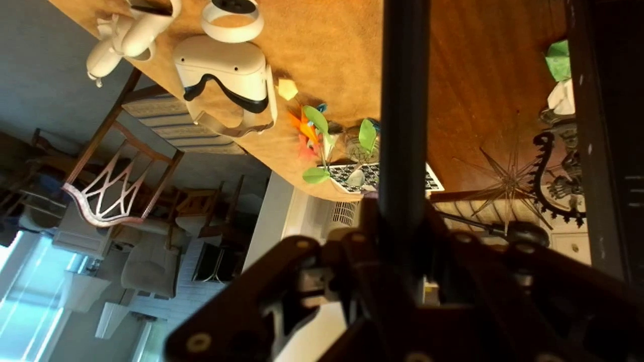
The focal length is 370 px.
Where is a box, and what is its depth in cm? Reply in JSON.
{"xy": [619, 150], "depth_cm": 28.5}
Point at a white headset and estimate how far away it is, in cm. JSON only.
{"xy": [224, 70], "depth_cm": 61.3}
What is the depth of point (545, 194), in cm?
62.6
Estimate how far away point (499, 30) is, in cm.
54.4
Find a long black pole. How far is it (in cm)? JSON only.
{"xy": [404, 115], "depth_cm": 13.5}
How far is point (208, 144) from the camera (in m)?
1.697
